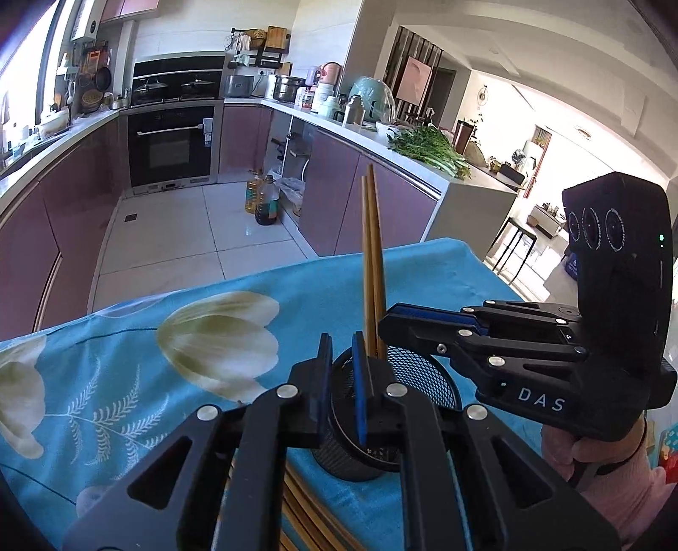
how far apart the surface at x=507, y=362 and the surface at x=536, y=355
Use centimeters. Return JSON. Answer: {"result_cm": 2.1}
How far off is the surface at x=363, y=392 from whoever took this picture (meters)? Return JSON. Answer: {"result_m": 0.078}
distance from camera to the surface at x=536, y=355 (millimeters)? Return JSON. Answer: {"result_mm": 86}
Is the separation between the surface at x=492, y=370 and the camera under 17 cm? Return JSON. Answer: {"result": true}
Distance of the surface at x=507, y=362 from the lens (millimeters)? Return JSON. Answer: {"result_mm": 82}
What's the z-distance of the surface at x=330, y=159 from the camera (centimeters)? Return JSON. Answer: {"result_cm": 112.3}
